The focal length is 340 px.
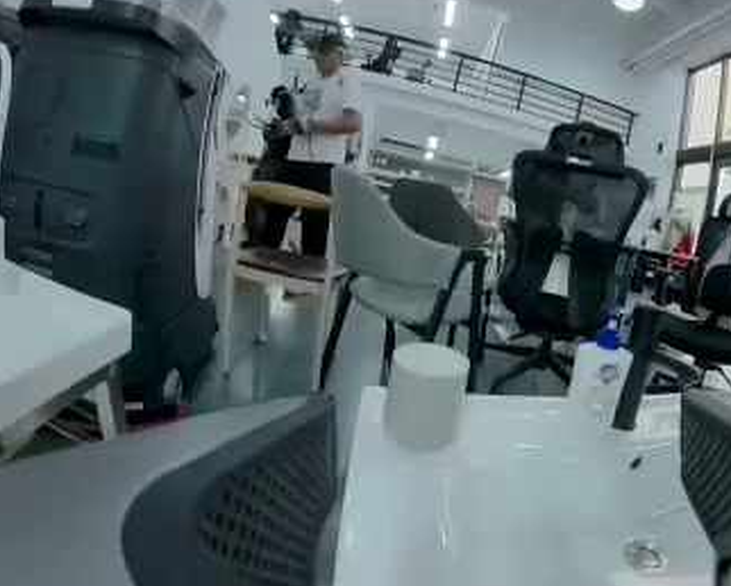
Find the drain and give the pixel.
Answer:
(641, 555)

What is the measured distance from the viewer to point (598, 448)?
367mm

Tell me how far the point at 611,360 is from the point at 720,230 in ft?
5.193

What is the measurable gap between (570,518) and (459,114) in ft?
19.702

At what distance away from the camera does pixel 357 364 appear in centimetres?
158.7

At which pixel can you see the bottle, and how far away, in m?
[607,371], 0.357 m

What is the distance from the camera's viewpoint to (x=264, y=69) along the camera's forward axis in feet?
11.939

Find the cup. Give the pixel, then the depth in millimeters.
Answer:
(423, 396), 358 millimeters

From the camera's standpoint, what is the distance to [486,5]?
4592 millimetres

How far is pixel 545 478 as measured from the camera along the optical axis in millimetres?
336

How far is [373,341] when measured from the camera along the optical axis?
1840mm

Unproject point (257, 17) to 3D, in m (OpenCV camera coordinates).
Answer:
(-1.351, -2.688, 3.057)

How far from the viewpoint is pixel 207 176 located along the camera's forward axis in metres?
1.168

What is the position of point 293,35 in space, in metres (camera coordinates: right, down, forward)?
(-1.668, -4.517, 5.561)

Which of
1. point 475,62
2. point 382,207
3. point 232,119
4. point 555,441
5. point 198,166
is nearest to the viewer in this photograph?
point 555,441

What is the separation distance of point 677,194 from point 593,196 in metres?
5.180

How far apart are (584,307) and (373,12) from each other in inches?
293.56

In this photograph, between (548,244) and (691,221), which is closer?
(548,244)

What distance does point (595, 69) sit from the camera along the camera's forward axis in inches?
173.60

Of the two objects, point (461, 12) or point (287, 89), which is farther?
point (461, 12)
